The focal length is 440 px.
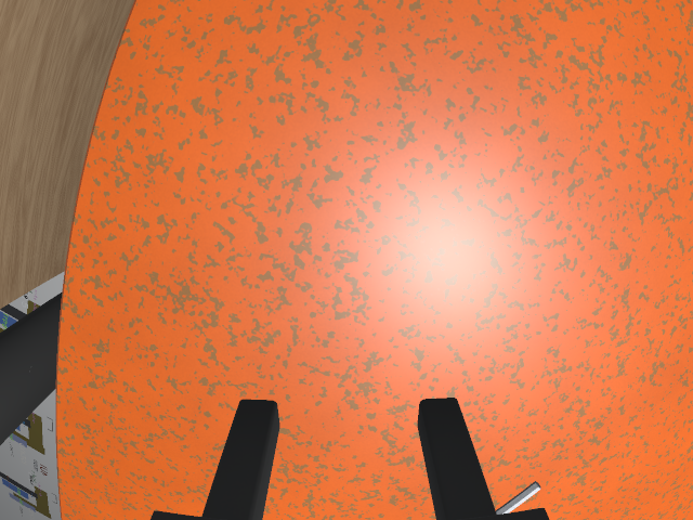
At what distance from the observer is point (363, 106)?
114 millimetres

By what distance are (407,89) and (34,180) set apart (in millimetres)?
402

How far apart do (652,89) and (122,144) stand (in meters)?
0.167

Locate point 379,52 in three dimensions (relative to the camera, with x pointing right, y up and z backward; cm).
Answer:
(0.9, 5.6, -11.0)

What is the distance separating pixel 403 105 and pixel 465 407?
10.0 centimetres

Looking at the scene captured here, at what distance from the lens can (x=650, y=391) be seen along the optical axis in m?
0.141

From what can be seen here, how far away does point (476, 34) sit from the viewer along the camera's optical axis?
0.353 ft

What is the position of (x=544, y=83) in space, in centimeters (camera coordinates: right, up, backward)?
(5.7, 5.1, -11.1)

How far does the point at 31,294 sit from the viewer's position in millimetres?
817

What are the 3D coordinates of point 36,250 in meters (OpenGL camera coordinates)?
(-0.337, 0.010, -0.394)

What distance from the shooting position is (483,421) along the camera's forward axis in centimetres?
14.4

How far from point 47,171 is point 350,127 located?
1.309 ft

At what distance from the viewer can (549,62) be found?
0.358 feet

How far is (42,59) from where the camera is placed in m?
0.289

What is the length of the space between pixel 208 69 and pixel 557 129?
0.335ft

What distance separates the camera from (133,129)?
0.116 m

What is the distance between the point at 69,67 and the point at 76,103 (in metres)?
0.046

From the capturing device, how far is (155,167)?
0.392ft
